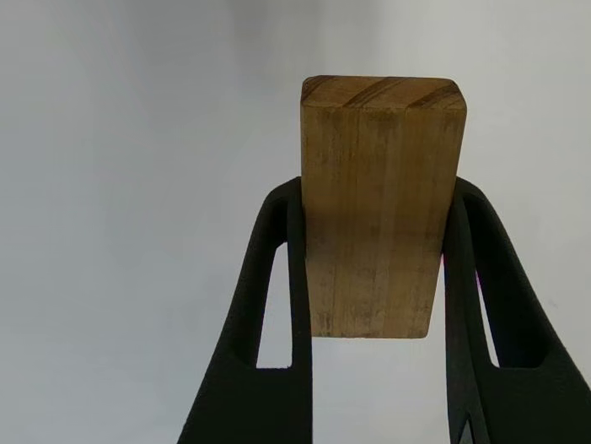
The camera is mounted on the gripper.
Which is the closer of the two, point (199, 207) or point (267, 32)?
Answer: point (267, 32)
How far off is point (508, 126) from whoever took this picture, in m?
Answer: 0.318 metres
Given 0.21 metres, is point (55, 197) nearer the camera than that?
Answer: no
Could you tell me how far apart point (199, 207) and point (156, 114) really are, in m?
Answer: 0.061 metres
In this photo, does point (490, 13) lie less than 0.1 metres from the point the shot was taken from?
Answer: no
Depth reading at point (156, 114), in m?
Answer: 0.297 metres
